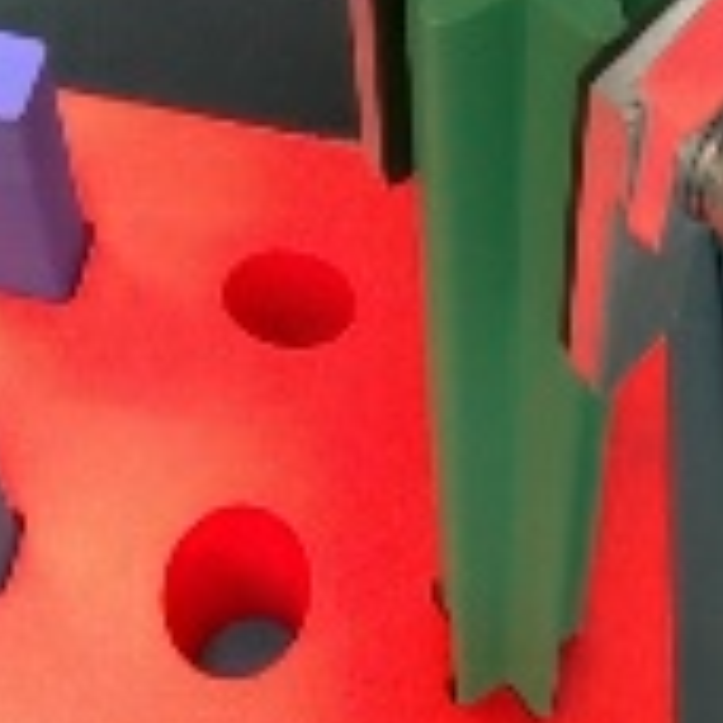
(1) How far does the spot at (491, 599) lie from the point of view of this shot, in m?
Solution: 0.208 m
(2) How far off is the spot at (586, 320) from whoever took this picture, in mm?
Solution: 127 mm
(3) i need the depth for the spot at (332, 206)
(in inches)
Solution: 11.8 in
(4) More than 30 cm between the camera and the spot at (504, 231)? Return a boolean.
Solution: False
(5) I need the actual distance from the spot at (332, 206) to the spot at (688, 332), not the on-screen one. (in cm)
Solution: 13.5 cm
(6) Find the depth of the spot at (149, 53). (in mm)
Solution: 371 mm
